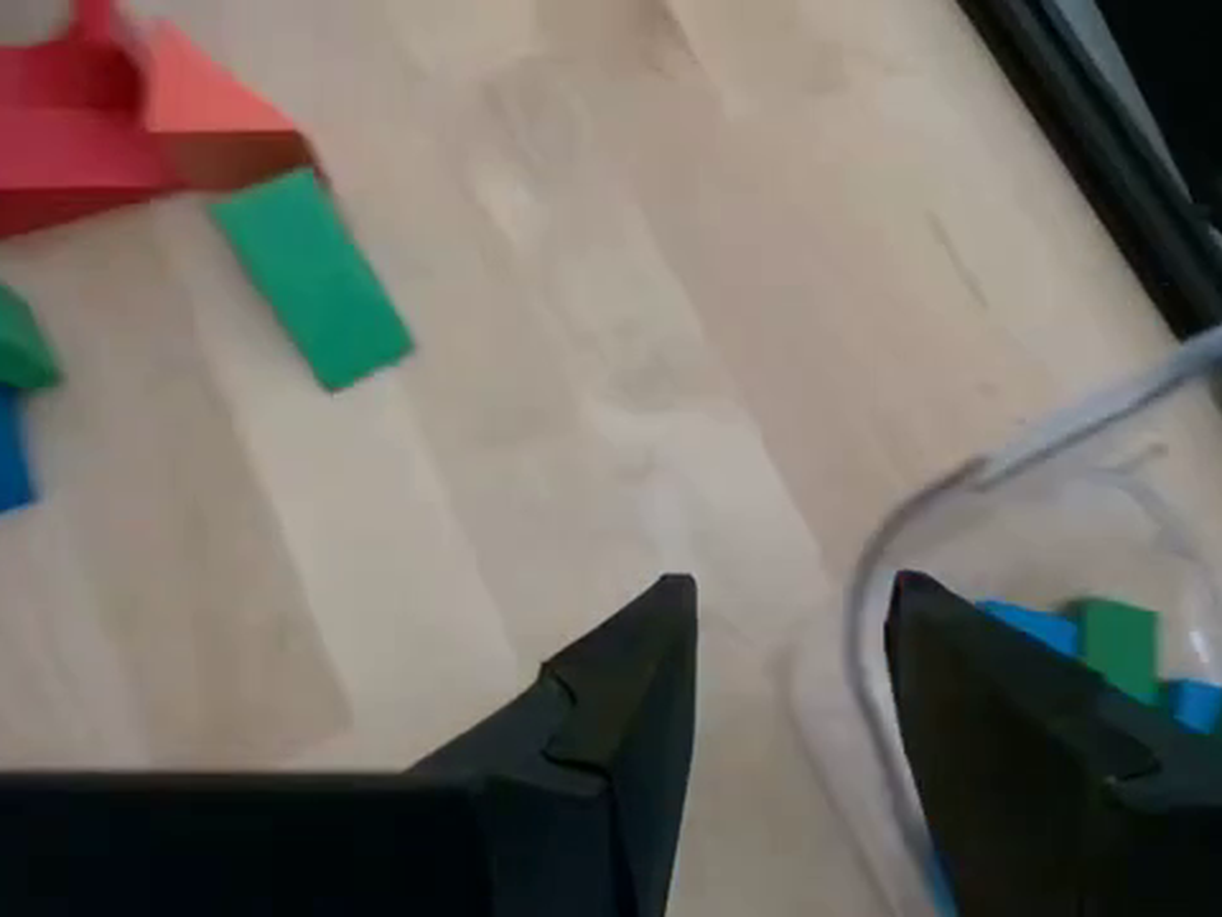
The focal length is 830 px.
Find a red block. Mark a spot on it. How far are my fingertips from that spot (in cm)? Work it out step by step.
Where the fingertips would meet: pixel (808, 602), depth ≈ 10.9 cm
Red block: pixel (21, 169), depth ≈ 23.4 cm
Forward = object depth - fingertip depth = 23.4 - 10.9 = 12.5 cm
Right of the fingertips ≈ -21.3 cm
Down from the fingertips ≈ -10.2 cm
Distance = sqrt(forward^2 + right^2 + down^2) = sqrt(12.5^2 + (-21.3)^2 + (-10.2)^2) = 26.7 cm
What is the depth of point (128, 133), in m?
0.253
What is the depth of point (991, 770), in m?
0.076
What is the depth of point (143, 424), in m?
0.235
